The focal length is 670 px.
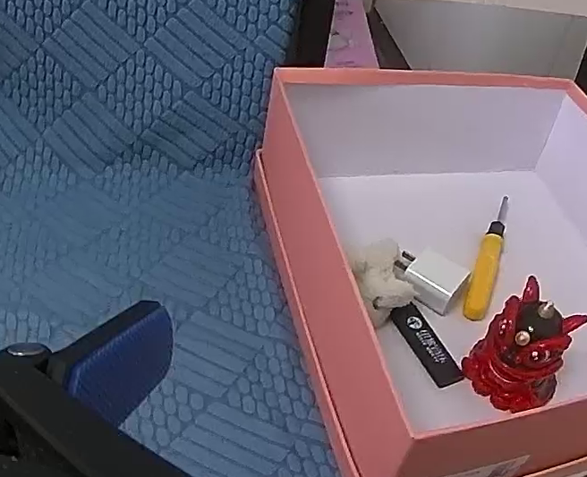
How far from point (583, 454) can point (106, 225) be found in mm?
408

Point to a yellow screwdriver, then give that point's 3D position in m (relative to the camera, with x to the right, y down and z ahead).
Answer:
(487, 259), at (0.164, 0.019, 0.560)

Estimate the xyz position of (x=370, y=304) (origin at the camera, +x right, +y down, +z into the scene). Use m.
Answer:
(0.056, 0.049, 0.493)

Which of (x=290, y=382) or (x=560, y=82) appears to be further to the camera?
(x=560, y=82)

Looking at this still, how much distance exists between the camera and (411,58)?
1460mm

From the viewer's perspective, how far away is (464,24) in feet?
3.889

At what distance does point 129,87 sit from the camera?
565 millimetres

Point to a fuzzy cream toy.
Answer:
[382,272]

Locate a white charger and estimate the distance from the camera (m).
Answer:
(436, 281), 0.521 m

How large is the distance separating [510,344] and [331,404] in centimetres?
12.6

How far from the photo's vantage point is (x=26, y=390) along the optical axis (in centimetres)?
8.8

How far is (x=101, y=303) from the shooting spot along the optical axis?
0.496 metres

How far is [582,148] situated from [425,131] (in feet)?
0.517

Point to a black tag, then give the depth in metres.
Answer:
[427, 348], 0.494 metres

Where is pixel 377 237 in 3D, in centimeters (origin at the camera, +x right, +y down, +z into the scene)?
(7.3, -0.1, 59.0)

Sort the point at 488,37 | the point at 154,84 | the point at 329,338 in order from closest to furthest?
1. the point at 329,338
2. the point at 154,84
3. the point at 488,37

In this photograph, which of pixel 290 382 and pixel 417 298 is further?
pixel 417 298

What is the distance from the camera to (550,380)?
0.463 m

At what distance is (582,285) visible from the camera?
0.579 meters

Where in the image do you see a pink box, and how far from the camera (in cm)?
(534, 455), 37.7 cm

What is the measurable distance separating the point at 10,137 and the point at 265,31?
0.251m

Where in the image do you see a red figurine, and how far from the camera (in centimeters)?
[521,353], 43.2 centimeters

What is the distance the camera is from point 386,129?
1.995 feet
